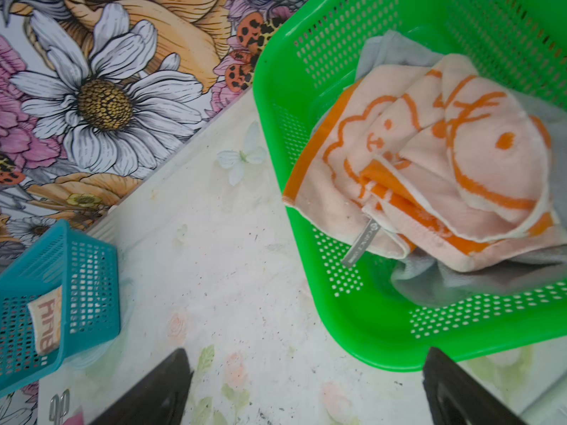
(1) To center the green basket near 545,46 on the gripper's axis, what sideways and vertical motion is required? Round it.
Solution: Move 19 centimeters right and 12 centimeters up.
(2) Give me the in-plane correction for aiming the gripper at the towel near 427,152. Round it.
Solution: Translate 11 centimeters right and 4 centimeters up.
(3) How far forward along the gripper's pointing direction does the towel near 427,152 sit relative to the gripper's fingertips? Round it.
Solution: I'd say 16 centimeters.
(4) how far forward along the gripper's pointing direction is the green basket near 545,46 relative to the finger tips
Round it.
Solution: 17 centimeters ahead.
